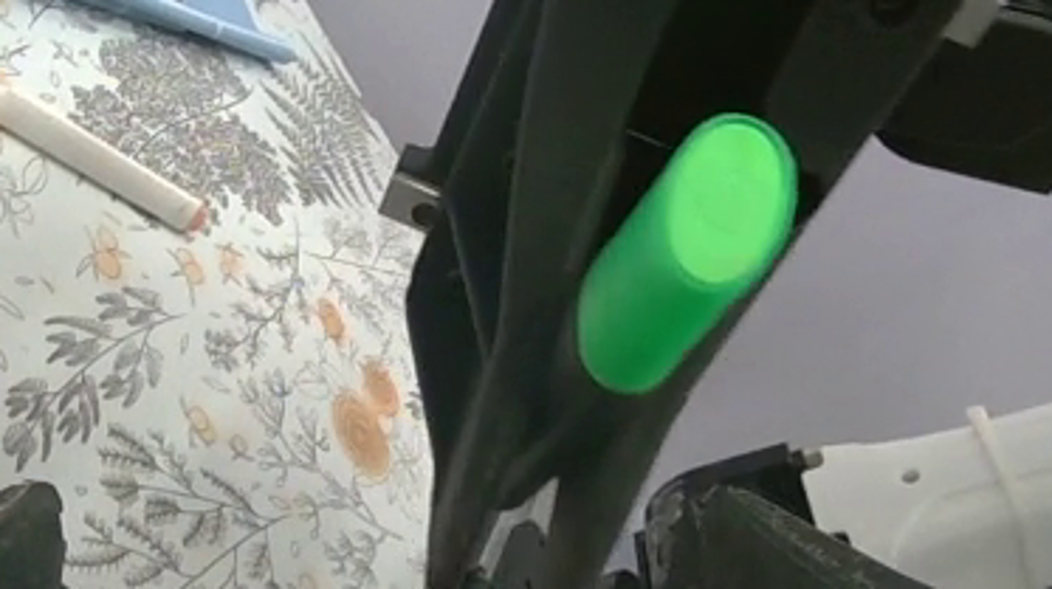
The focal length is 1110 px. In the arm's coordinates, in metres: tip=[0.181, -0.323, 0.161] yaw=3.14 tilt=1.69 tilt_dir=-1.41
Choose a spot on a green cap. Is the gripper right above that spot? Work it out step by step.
Green cap: at (703, 238)
Going straight down, the gripper lands at: (379, 515)
Error right in the picture ≈ -0.011 m, ignoring height (the point only appears right of the landing spot because of the viewpoint)
Error up in the picture ≈ 0.005 m
Picture right, in the arm's axes = (cos(yaw), sin(yaw)) = (cos(3.14), sin(3.14)) = (-1.000, 0.002)
Picture up, in the arm's axes = (-sin(yaw), cos(yaw)) = (-0.002, -1.000)
Move = error right × picture right + error up × picture up = -0.011 × (-1.000, 0.002) + 0.005 × (-0.002, -1.000) = (0.011, -0.005) m
Goal = tip + move = (0.181, -0.323) + (0.011, -0.005) = (0.192, -0.328) m
Length of the move = √(0.011² + (-0.005)²) = 0.012 m
Lined up (within 0.02 m)? 0.012 < 0.02, so yes
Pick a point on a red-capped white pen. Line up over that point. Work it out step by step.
Red-capped white pen: at (12, 111)
Going straight down, the gripper lands at: (379, 515)
Error right in the picture ≈ -0.034 m
Error up in the picture ≈ 0.218 m
Picture right, in the arm's axes = (cos(yaw), sin(yaw)) = (cos(3.14), sin(3.14)) = (-1.000, 0.002)
Picture up, in the arm's axes = (-sin(yaw), cos(yaw)) = (-0.002, -1.000)
Move = error right × picture right + error up × picture up = -0.034 × (-1.000, 0.002) + 0.218 × (-0.002, -1.000) = (0.034, -0.218) m
Goal = tip + move = (0.181, -0.323) + (0.034, -0.218) = (0.215, -0.541) m
Length of the move = √(0.034² + (-0.218)²) = 0.221 m
Lined up before the move (within 0.02 m)? 0.221 ≥ 0.02, so no
